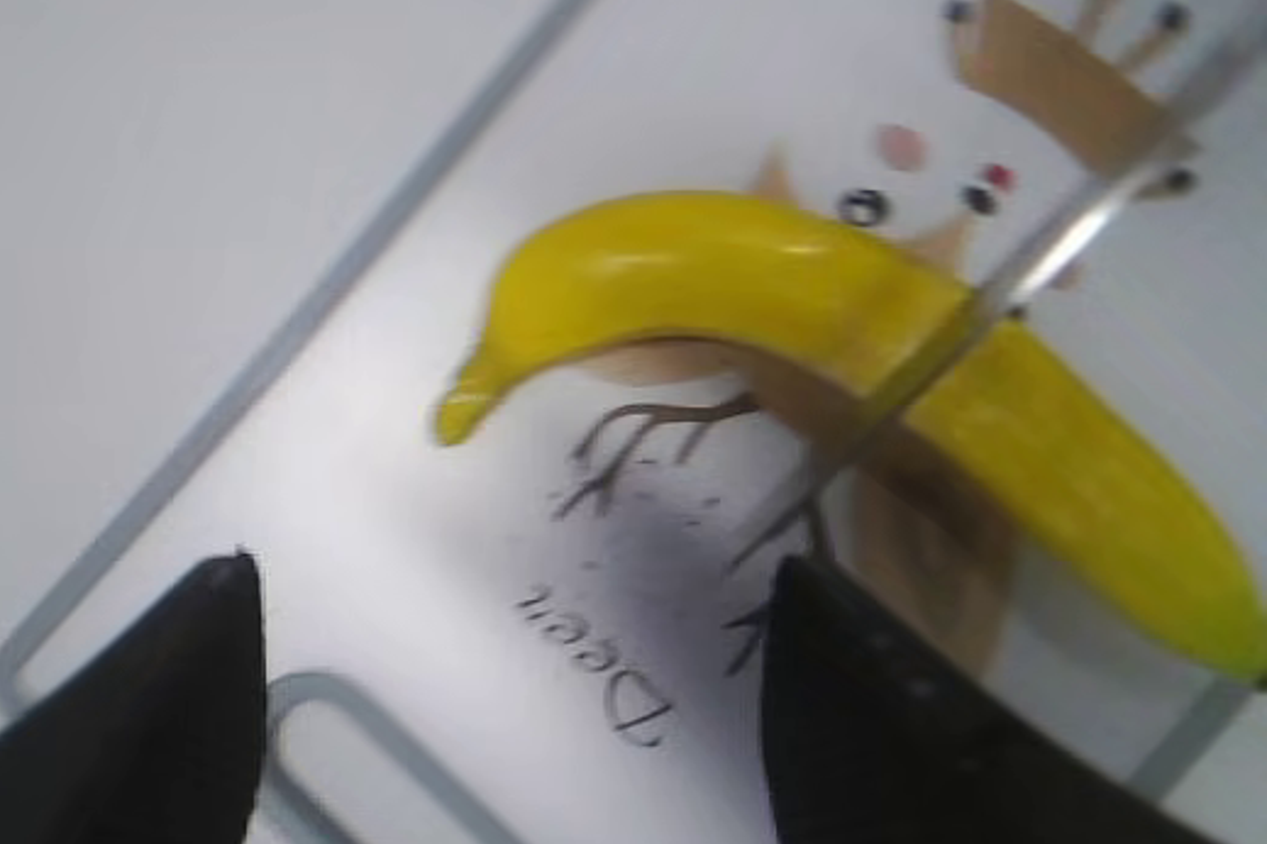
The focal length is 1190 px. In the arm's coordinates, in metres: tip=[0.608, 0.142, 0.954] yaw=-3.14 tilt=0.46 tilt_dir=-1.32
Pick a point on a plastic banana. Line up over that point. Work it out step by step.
Plastic banana: pixel (760, 274)
Spot straight below the gripper: (590, 523)
Offset right in the image ≈ 0.039 m
Offset up in the image ≈ 0.059 m
Image right, in the arm's axes = (cos(yaw), sin(yaw)) = (cos(-3.14), sin(-3.14)) = (-1.000, -0.002)
Image up, in the arm's axes = (-sin(yaw), cos(yaw)) = (0.002, -1.000)
Move = offset right × image right + offset up × image up = 0.039 × (-1.000, -0.002) + 0.059 × (0.002, -1.000) = (-0.039, -0.059) m
New position = tip + move = (0.608, 0.142) + (-0.039, -0.059) = (0.569, 0.083) m
Length of the move = √((-0.039)² + (-0.059)²) = 0.071 m
Lined up before moving (within 0.02 m)? 0.071 ≥ 0.02, so no
